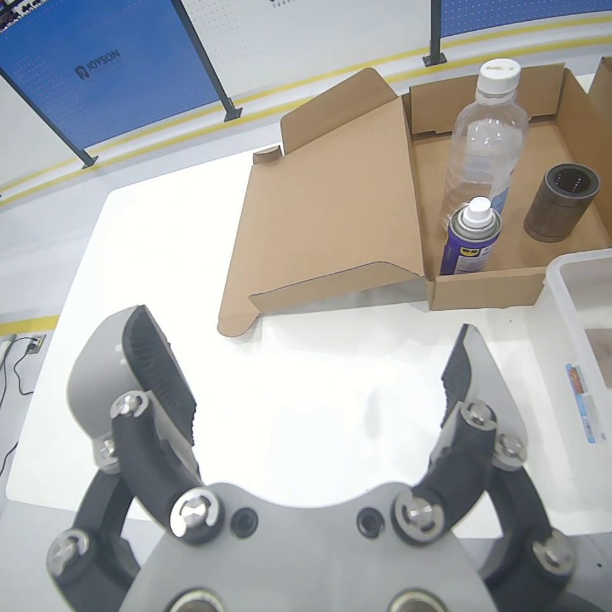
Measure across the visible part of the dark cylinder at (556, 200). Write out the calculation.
True size ≈ 5.1 cm
Endpoints: (538, 188), (581, 216)
Apparent size = √((581 - 538)² + (216 - 188)²) = 51 px
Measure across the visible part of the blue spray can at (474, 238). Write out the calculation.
True size ≈ 4.0 cm
Endpoints: (448, 233), (494, 242)
Apparent size = √((494 - 448)² + (242 - 233)²) = 47 px
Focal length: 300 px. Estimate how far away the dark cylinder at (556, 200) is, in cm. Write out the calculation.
Distance = focal length × true size / apparent size = 300 × 5.1 / 51 = 30.0 cm
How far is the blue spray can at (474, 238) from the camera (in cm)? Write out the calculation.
Distance = focal length × true size / apparent size = 300 × 4.0 / 47 = 25.5 cm
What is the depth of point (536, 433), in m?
0.26
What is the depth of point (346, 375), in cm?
33.6
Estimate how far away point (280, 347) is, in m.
0.37
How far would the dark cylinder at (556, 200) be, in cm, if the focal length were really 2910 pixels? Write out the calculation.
Distance = focal length × true size / apparent size = 2910 × 5.1 / 51 = 291.0 cm
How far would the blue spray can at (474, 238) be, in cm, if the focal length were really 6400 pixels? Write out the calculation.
Distance = focal length × true size / apparent size = 6400 × 4.0 / 47 = 544.7 cm
